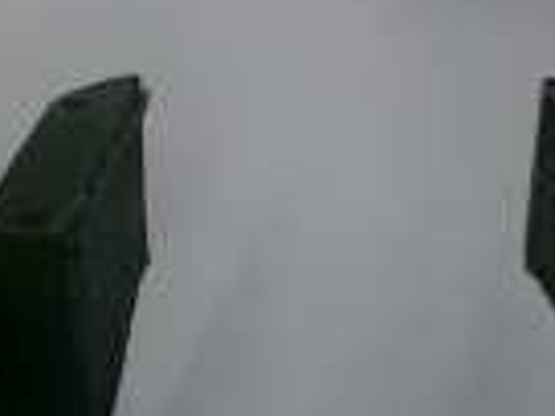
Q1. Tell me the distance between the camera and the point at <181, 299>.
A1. approximately 18.0 centimeters

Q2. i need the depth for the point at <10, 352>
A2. approximately 7.7 centimeters

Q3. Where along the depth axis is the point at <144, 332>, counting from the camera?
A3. approximately 17.7 centimeters

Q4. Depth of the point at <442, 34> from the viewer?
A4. approximately 21.4 centimeters

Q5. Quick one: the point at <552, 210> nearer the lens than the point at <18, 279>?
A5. nope

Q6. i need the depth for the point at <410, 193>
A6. approximately 19.9 centimeters

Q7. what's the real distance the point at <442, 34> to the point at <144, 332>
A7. approximately 10.1 centimeters

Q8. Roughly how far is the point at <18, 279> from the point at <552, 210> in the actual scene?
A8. approximately 6.0 centimeters

